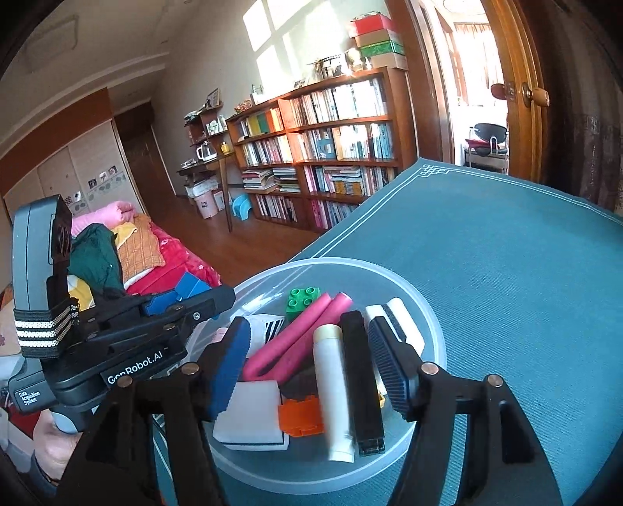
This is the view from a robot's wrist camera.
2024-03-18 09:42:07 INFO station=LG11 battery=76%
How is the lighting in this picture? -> The room is lit well enough to see clearly, with bright patches of light on the upper wall and a bright doorway.
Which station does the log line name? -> Station LG11
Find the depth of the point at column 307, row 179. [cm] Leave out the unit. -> 165.6
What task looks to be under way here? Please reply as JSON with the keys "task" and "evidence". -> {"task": "probably picking up or placing small objects in a bowl", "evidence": "open gripper fingers are held over a clear bowl full of assorted items"}
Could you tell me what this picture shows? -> A gripper's black and blue fingers reach over a clear bowl of small objects on a teal surface, with a second gripper at the left and bookshelves and a bed in the room behind.
